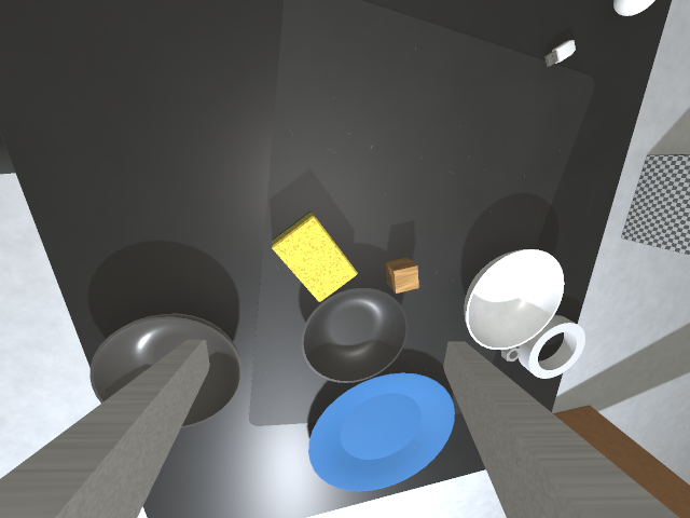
### From where this photo was taken, how far away is point x=421, y=462?
It's about 522 mm away.

### I want to know how far the plate at pixel x=381, y=432 is from the camera.
About 494 mm from the camera.

### Tell me the distance between the plate at pixel x=381, y=432 and the plug at pixel x=561, y=53.
It's about 582 mm.

